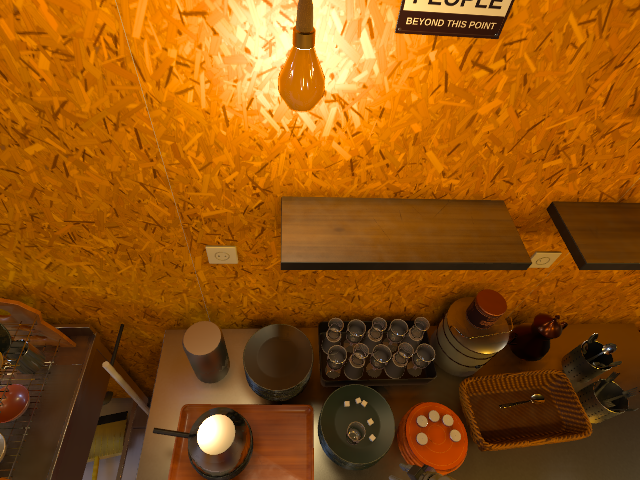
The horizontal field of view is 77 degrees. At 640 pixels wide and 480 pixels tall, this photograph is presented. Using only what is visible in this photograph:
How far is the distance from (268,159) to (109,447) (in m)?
1.943

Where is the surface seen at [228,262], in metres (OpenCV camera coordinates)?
(-0.285, 0.070, 1.247)

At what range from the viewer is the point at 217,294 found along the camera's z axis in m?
1.412

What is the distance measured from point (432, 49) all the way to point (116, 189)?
792 millimetres

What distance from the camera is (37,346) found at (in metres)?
1.472

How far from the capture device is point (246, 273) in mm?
1318

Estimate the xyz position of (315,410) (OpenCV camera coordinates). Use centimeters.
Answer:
(-1.6, 61.3, 144.0)

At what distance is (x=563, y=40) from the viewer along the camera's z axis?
29.77 inches

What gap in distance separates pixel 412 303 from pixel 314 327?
0.408m

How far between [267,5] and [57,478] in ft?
5.051

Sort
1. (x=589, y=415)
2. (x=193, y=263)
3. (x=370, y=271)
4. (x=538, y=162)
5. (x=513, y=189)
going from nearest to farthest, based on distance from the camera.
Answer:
(x=538, y=162)
(x=513, y=189)
(x=193, y=263)
(x=370, y=271)
(x=589, y=415)

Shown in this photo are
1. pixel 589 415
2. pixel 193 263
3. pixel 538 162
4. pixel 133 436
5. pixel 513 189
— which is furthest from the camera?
pixel 133 436

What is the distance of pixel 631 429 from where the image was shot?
1.487 metres

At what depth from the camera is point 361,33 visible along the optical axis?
0.726 metres

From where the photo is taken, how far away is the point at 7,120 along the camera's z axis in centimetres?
82.8

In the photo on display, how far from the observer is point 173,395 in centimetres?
143.3

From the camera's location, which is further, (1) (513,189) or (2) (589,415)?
(2) (589,415)

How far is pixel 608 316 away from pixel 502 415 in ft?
2.324

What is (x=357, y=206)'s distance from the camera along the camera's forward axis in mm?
1043

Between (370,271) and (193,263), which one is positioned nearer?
(193,263)

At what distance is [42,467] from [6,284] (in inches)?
23.46

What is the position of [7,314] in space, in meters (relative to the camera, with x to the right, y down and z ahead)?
(-1.128, 0.269, 1.445)

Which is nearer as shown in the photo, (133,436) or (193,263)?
(193,263)
